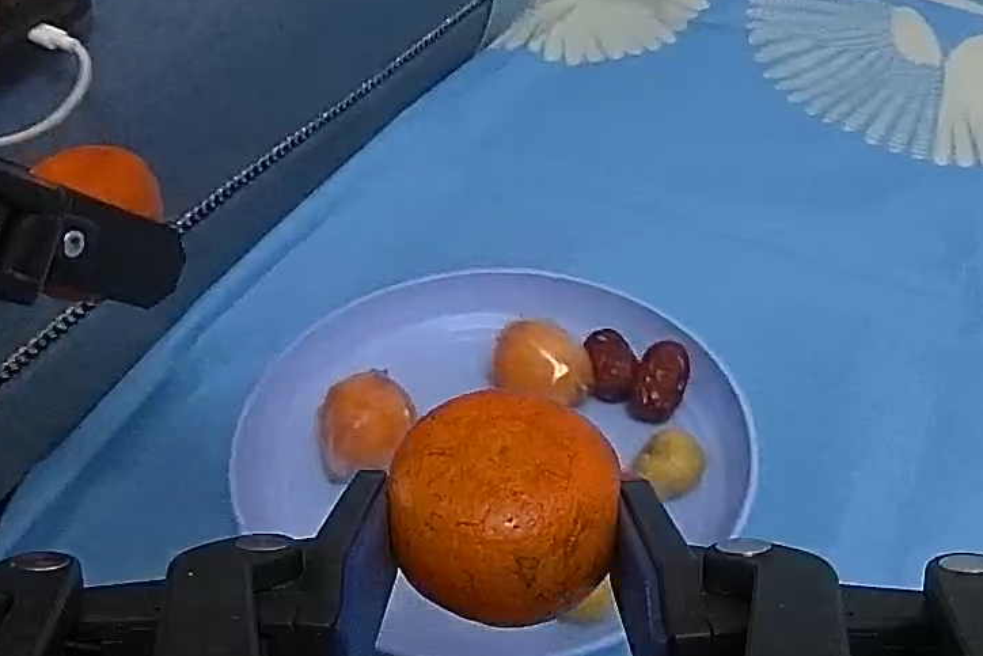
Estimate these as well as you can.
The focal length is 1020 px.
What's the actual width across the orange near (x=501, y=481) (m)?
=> Around 0.030 m, I'd say.
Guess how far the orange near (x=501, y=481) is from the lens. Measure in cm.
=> 13.0 cm from the camera.
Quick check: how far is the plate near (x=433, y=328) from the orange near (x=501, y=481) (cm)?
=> I get 32.6 cm.
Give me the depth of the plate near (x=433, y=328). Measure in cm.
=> I'd say 45.5 cm.
